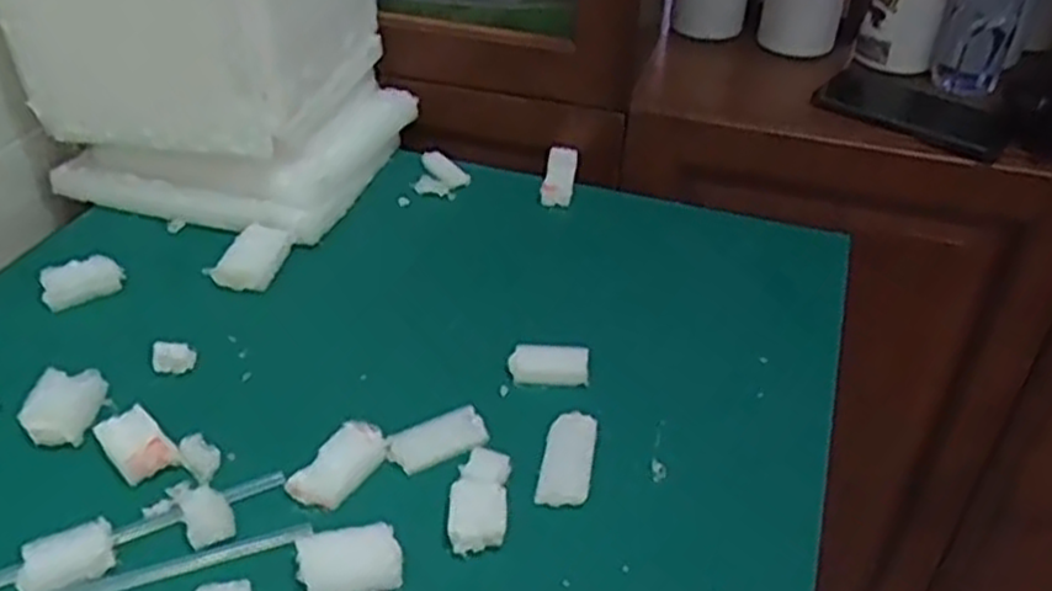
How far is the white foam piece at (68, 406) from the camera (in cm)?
56.2
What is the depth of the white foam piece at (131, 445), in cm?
53.7
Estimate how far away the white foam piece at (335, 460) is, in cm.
53.3
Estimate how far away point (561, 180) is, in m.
0.806
